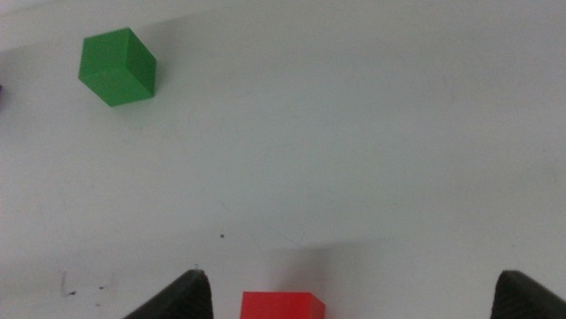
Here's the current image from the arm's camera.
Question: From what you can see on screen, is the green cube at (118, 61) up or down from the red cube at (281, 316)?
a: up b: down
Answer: a

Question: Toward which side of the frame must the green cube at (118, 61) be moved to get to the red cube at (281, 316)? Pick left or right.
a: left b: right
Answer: b

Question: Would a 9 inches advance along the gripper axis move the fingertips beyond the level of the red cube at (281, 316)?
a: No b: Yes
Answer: b

